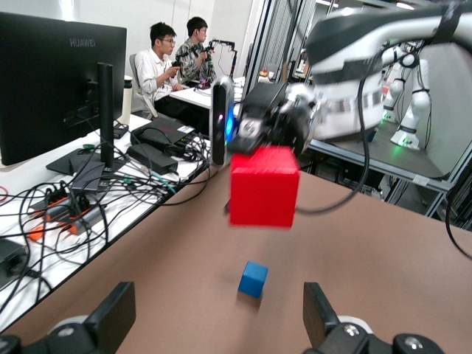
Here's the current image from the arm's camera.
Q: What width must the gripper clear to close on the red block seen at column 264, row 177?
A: 6.3 cm.
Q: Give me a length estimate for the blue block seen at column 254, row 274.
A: 6.7 cm.
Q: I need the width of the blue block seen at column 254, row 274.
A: 4.8 cm.
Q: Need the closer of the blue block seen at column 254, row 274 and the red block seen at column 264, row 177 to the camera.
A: The red block.
